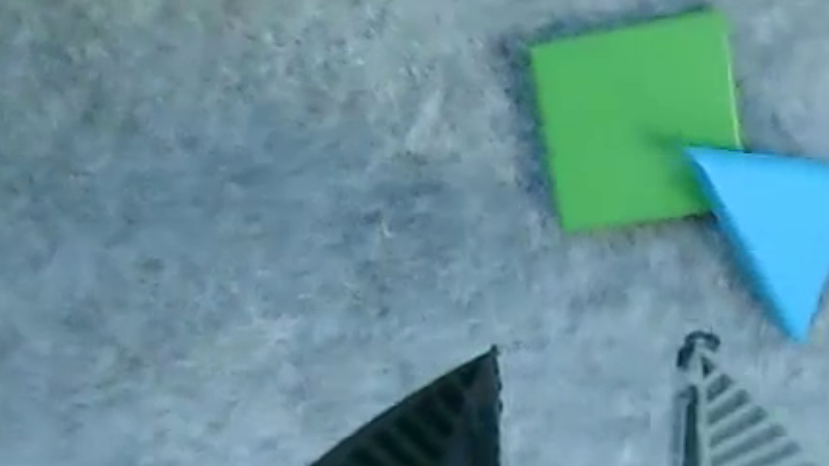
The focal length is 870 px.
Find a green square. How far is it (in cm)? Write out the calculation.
Pixel: (639, 94)
Edges: (626, 28), (658, 219)
Size in the image = sqrt((658 - 626)**2 + (219 - 28)**2) = 194 px
Actual size ~ 3.5 cm
Distance = focal length * actual size / size in the image = 870 * 3.5 / 194 = 15.7 cm
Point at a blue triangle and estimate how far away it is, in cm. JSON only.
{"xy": [783, 206], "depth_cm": 15.5}
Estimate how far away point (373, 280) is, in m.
0.182
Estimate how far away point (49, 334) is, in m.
0.196
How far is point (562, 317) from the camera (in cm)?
18.0
